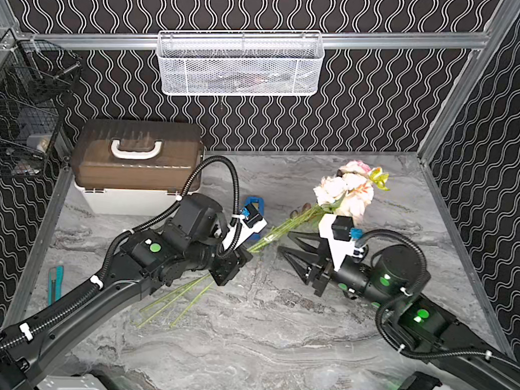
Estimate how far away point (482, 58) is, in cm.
96.6
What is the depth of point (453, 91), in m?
1.06
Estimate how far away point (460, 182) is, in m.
1.08
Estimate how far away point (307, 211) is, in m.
0.75
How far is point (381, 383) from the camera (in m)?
0.80
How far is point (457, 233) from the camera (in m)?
1.09
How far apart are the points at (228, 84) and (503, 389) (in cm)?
76.1
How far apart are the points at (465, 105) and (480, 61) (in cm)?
13.3
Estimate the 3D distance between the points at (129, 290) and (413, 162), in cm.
104.1
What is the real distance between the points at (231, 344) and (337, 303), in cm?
27.6
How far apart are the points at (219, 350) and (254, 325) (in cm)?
10.0
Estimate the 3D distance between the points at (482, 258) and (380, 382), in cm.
45.3
